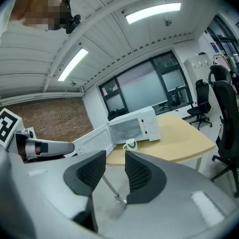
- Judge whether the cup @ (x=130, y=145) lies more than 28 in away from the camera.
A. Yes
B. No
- B
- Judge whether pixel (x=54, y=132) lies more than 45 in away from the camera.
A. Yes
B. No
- A
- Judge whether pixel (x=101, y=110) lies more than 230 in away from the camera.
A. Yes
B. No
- B
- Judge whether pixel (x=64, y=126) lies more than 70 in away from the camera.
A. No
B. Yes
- B
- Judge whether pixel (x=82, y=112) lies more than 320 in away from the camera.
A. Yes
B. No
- B
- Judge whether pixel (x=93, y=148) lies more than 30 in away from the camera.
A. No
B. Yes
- A
